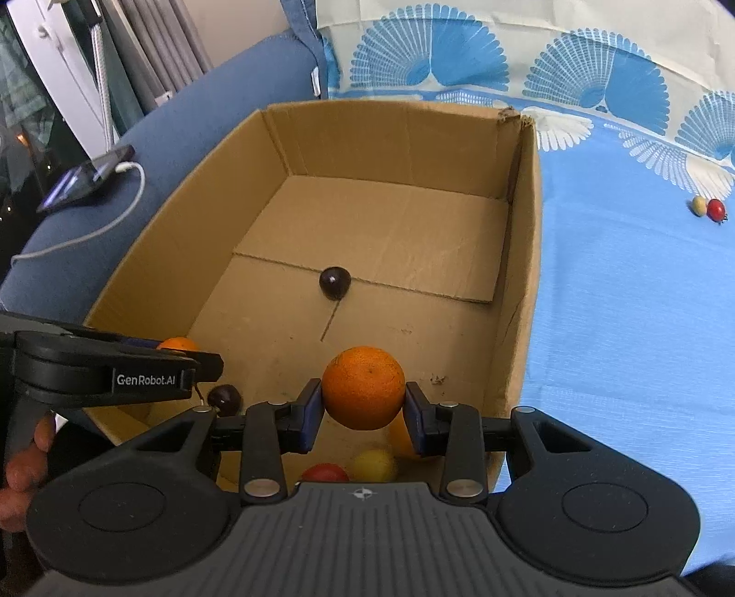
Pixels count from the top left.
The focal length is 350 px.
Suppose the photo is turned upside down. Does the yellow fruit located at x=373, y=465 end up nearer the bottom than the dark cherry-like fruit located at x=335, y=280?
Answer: no
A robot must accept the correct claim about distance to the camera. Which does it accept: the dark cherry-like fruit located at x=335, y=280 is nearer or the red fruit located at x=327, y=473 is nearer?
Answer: the red fruit is nearer
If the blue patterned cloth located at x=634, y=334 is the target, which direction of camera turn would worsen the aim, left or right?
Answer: left
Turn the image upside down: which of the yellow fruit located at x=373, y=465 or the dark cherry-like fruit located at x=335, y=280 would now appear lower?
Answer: the dark cherry-like fruit
